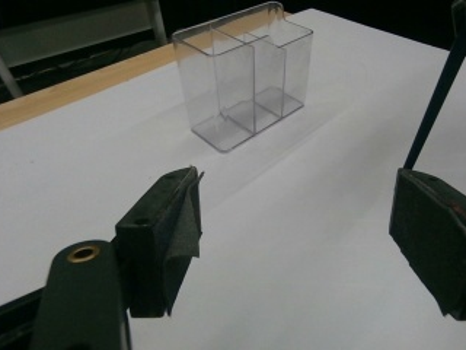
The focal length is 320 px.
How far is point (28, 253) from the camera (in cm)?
23.3
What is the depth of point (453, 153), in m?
0.320
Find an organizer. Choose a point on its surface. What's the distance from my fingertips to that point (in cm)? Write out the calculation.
Where the fingertips would meet: pixel (293, 193), depth ~ 11.2 cm
Organizer: pixel (242, 54), depth ~ 25.9 cm
Forward = object depth - fingertip depth = 25.9 - 11.2 = 14.7 cm
Right of the fingertips ~ -2.8 cm
Down from the fingertips ~ -10.5 cm
Total distance = sqrt(forward**2 + right**2 + down**2) = sqrt(14.7**2 + (-2.8)**2 + (-10.5)**2) = 18.3 cm
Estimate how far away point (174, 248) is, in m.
0.080
